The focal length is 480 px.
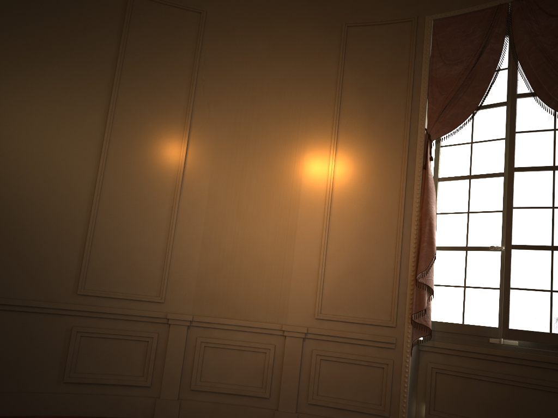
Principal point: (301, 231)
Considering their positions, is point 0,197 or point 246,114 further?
point 246,114

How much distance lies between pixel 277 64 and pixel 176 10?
1.08m

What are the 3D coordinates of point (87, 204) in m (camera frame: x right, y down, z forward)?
(-1.83, -0.23, 4.14)

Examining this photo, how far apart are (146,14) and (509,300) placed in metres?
4.03

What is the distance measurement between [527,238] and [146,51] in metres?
3.67

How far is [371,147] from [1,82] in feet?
10.2

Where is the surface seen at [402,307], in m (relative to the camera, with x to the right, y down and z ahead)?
(0.84, 0.63, 4.00)

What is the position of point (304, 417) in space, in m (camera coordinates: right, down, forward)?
(0.03, 1.56, 4.05)

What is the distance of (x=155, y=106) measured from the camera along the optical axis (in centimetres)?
443

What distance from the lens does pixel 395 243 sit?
412cm

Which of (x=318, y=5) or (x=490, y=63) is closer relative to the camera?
(x=490, y=63)

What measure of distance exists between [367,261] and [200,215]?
1556mm

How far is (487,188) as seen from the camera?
4038mm

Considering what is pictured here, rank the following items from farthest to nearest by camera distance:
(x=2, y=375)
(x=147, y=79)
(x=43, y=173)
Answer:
1. (x=147, y=79)
2. (x=43, y=173)
3. (x=2, y=375)

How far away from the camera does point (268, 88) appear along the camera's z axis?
182 inches

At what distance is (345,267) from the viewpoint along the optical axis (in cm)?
422

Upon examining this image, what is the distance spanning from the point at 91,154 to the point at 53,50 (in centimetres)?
93

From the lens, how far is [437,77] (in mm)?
4216

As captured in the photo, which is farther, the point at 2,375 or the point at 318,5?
the point at 318,5

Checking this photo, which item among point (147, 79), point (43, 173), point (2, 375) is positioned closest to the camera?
point (2, 375)

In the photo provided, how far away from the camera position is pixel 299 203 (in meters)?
4.40

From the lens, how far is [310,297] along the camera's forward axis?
424 cm

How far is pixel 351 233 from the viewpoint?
168 inches
